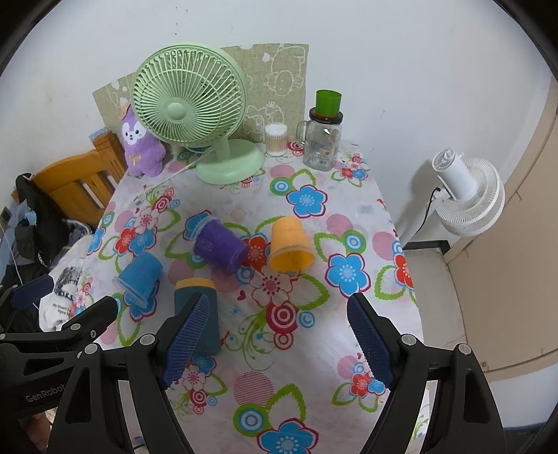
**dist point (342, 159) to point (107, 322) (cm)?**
It's about 56.2 cm.

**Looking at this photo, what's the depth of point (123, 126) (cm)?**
Approximately 40.0 cm.

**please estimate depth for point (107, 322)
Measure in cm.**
10.0 cm or so.

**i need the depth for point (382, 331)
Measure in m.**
Around 0.078 m.

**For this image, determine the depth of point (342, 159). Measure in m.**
I'd estimate 0.512 m.

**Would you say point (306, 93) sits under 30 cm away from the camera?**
no

